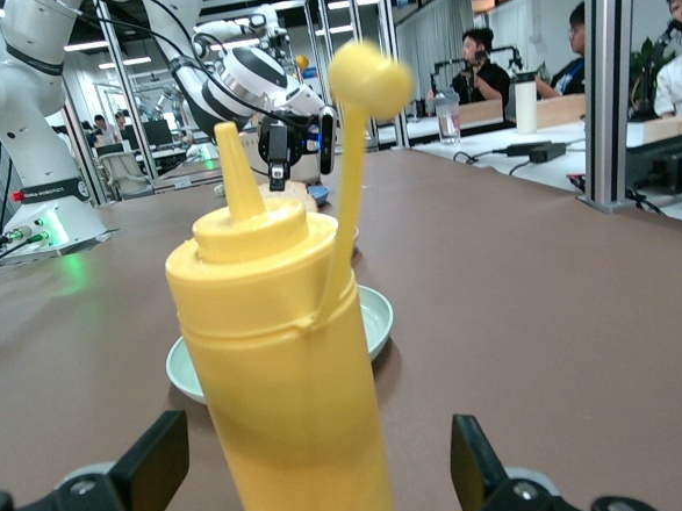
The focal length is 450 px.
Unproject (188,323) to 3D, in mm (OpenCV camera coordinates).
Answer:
(-47, 21, 139)

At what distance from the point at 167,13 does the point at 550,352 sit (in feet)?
2.829

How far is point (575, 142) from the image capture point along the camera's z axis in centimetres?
123.6

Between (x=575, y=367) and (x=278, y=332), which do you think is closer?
(x=278, y=332)

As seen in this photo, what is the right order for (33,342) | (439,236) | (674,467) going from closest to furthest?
1. (674,467)
2. (33,342)
3. (439,236)

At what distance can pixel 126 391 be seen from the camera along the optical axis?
0.397 meters

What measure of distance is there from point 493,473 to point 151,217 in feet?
4.168

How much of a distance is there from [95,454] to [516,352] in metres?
0.320

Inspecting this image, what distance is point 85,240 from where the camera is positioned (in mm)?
1040

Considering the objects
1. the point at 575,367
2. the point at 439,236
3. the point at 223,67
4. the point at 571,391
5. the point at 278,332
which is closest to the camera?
the point at 278,332

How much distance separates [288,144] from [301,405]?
69.4 cm

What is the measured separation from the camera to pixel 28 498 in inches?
11.53

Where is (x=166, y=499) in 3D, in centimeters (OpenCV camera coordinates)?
(-5.2, 7.3, 13.4)

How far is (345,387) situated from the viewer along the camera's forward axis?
0.148 meters

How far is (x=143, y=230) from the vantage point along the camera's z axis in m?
1.084

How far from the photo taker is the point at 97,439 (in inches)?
13.36

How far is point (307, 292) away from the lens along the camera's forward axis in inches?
5.20

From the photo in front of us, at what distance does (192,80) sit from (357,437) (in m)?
0.797

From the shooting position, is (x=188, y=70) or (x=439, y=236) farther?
(x=188, y=70)

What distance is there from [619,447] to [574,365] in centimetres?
8.2

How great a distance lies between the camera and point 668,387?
0.279 metres

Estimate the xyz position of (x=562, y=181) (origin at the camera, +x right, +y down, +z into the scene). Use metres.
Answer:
(0.425, -0.141, 0.847)

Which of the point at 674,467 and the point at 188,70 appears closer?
the point at 674,467
